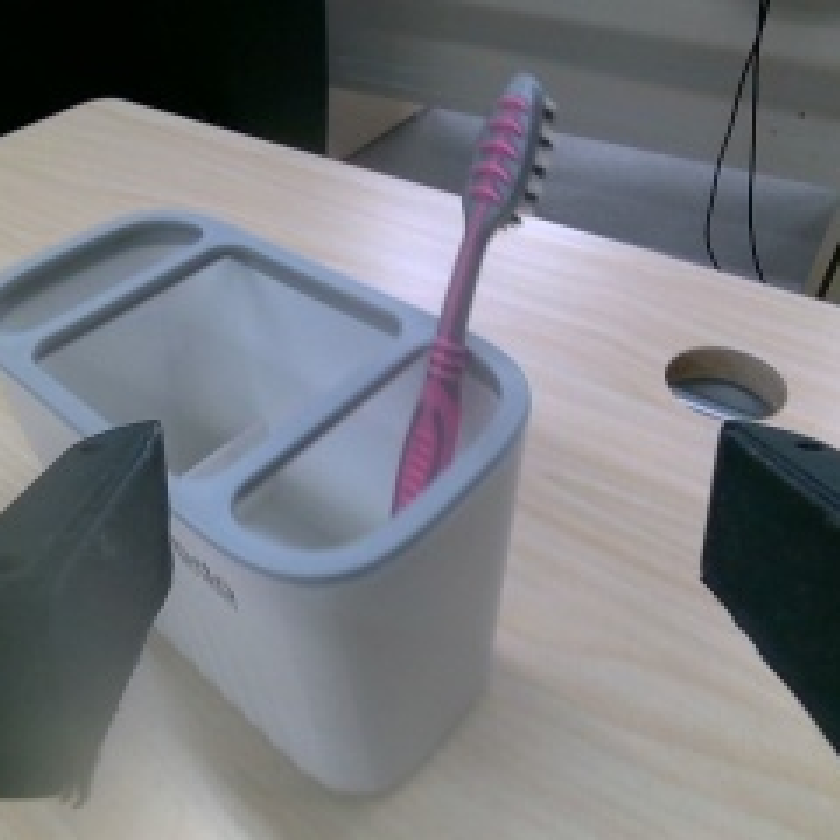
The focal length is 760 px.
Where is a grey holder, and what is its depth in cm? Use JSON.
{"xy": [330, 645], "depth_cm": 15.1}
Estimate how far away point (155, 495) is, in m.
0.090
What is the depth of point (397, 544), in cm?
13.6
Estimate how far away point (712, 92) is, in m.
1.304
